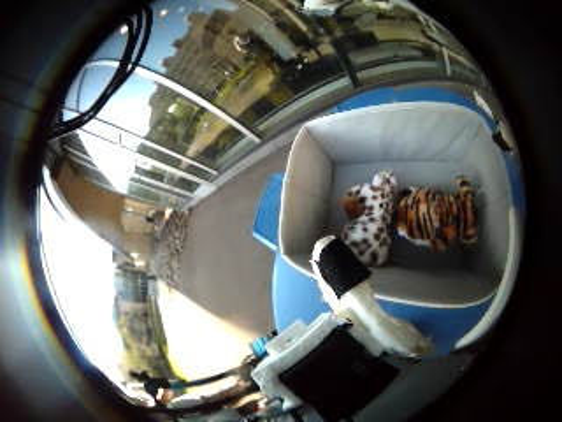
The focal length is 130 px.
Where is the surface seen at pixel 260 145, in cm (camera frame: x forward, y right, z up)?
(155.5, -24.3, 77.1)

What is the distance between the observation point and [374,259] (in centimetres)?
16.5

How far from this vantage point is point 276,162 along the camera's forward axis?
1635 mm

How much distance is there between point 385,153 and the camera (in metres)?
0.21

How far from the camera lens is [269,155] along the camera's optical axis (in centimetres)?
176.9

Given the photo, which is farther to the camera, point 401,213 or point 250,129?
point 250,129

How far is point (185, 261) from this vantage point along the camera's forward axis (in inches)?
115.65

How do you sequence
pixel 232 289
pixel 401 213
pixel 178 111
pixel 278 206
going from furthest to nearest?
pixel 232 289 > pixel 178 111 > pixel 278 206 > pixel 401 213

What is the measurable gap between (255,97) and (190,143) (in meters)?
1.14

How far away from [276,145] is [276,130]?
259mm

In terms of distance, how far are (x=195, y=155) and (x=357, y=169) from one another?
2.29 m

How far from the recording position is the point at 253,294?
131.7cm

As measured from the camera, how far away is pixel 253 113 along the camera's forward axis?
1328 mm

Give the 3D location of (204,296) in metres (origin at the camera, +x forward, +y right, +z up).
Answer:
(1.950, -1.390, -1.630)

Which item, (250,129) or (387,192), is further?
(250,129)

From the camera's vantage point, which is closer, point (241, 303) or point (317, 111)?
point (317, 111)

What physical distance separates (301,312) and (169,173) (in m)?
3.04

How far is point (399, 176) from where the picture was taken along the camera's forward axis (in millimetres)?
211

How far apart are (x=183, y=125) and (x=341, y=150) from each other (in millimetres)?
1934

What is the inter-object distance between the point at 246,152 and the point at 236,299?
1.93 metres

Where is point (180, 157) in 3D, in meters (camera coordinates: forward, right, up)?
(1.723, -1.590, 0.792)

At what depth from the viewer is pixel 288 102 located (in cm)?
122.7

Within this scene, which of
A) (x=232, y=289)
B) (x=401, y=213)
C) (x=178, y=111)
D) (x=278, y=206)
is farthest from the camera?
(x=232, y=289)
